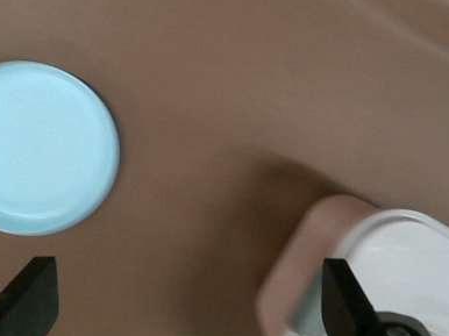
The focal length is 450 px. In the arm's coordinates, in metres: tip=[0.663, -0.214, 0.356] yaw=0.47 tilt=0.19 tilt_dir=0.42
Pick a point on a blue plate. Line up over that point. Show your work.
Blue plate: at (25, 145)
Going straight down, the gripper lands at: (149, 138)
Gap right in the image ~ -0.134 m
Gap up in the image ~ -0.001 m
Image right, in the arm's axes = (cos(yaw), sin(yaw)) = (cos(0.47), sin(0.47)) = (0.892, 0.453)
Image up, in the arm's axes = (-sin(yaw), cos(yaw)) = (-0.453, 0.892)
Move = gap right * image right + gap up * image up = -0.134 * (0.892, 0.453) + (-0.001) * (-0.453, 0.892) = (-0.119, -0.062) m
New position = tip + move = (0.663, -0.214) + (-0.119, -0.062) = (0.544, -0.276) m
Length of the move = sqrt((-0.119)**2 + (-0.062)**2) = 0.134 m
Lined up already (within 0.02 m)? 0.134 >= 0.02, so no
